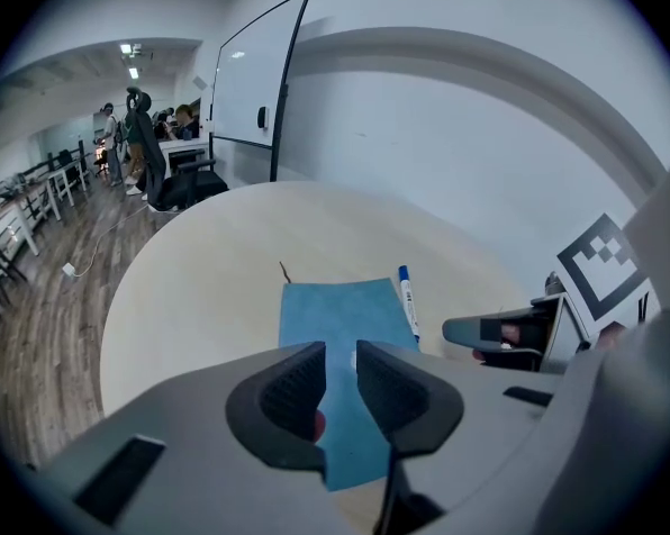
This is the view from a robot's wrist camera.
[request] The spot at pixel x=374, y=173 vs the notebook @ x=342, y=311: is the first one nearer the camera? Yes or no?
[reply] No.
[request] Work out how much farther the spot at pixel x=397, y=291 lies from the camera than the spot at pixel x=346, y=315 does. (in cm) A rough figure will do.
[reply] 6
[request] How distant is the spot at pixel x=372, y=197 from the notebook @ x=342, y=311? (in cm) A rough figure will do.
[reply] 61
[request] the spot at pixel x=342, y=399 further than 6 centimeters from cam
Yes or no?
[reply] Yes.
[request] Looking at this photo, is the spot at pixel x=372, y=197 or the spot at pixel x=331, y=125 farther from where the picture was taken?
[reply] spot at pixel x=331, y=125
